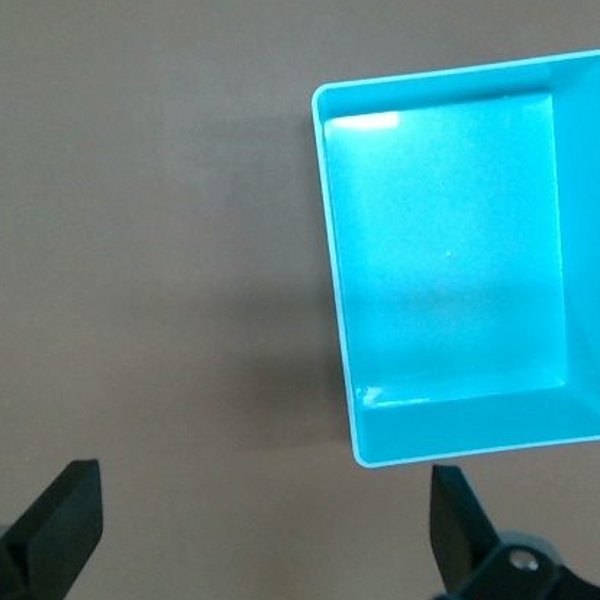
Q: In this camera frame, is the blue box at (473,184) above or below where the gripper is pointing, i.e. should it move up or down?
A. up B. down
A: A
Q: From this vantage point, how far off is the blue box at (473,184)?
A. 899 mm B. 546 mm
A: B
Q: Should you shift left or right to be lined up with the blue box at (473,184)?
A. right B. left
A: A
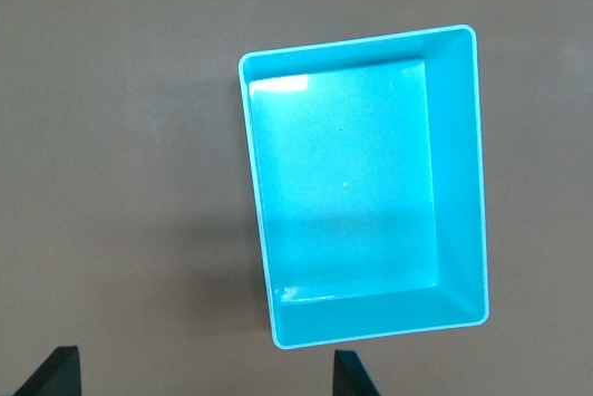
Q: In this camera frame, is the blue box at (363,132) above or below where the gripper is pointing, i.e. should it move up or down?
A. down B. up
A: B
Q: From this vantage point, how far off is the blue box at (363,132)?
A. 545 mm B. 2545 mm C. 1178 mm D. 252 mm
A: A
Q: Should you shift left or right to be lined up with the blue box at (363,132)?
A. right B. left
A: A
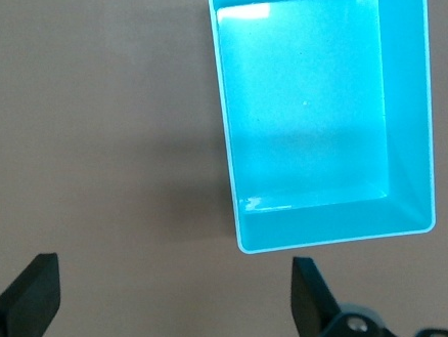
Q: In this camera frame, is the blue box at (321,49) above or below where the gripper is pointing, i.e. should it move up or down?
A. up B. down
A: A
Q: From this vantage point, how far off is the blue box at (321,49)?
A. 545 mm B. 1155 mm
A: A
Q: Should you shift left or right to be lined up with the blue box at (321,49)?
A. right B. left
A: A
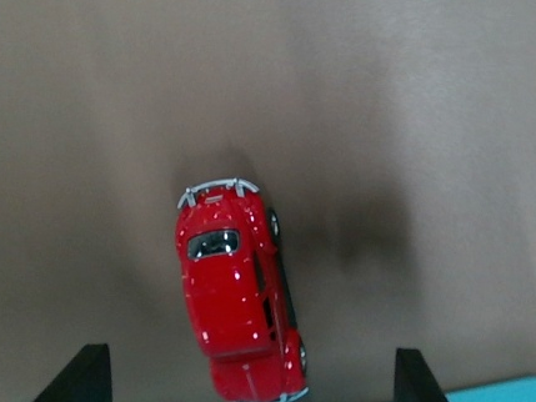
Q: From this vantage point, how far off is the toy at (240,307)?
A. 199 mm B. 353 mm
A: A
